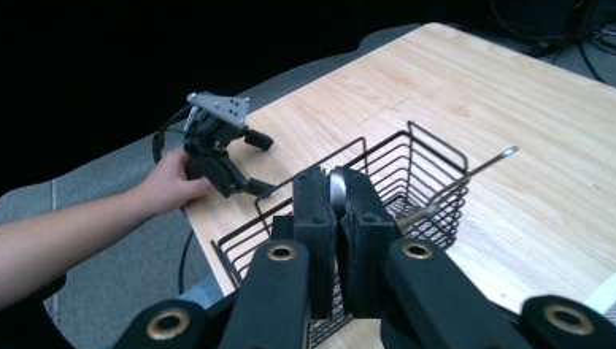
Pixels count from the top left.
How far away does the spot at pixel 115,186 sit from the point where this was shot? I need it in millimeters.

1461

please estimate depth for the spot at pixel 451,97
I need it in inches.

21.3

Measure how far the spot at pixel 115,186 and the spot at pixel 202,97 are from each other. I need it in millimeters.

1297

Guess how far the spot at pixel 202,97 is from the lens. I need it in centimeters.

38.7

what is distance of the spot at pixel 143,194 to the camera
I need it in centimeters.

43.7

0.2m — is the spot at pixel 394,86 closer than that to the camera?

No.

